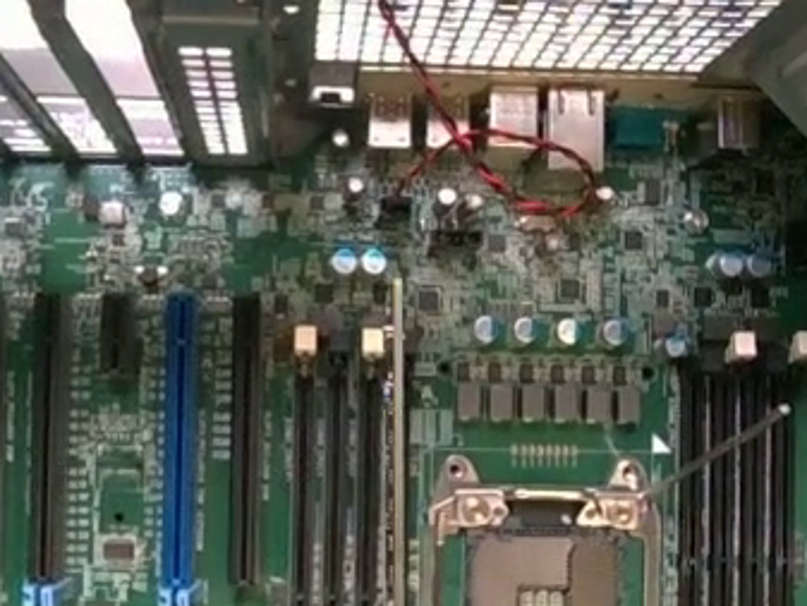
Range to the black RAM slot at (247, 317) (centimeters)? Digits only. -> 29.5
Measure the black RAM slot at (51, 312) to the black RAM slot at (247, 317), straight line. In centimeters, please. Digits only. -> 6.0
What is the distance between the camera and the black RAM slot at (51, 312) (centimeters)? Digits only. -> 29.0
